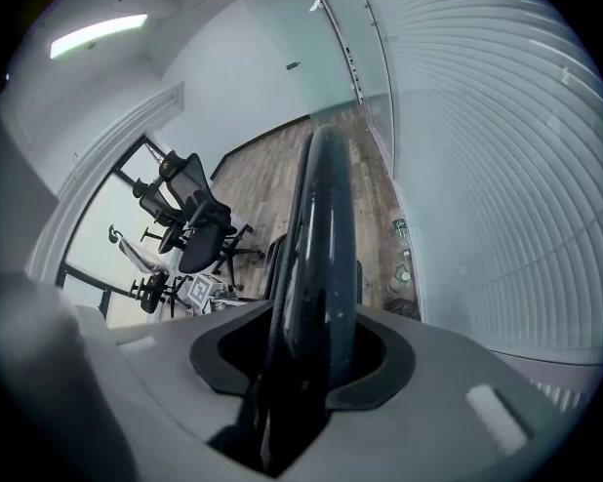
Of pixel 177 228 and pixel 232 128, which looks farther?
pixel 232 128

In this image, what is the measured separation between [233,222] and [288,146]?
4.321ft

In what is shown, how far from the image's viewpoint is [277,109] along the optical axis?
1.903 metres

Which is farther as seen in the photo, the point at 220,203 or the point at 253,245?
the point at 253,245

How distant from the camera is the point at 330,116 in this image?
1.849 metres

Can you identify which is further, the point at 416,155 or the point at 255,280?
the point at 255,280

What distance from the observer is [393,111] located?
1.840ft

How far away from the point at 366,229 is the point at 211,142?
3.347 m

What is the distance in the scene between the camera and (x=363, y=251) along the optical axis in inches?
36.78

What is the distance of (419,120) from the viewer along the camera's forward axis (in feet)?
1.205

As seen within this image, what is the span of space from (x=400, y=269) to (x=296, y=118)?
2664mm

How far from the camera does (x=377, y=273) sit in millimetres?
843

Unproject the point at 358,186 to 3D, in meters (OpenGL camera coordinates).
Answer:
(0.476, 0.451, -1.139)

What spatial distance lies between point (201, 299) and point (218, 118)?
3.139 meters

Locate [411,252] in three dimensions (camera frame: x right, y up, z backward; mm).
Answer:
(686, -74, -798)

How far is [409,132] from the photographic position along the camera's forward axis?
1.620 feet

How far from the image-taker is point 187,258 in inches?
36.07

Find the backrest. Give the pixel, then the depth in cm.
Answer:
(192, 185), 91.2 cm
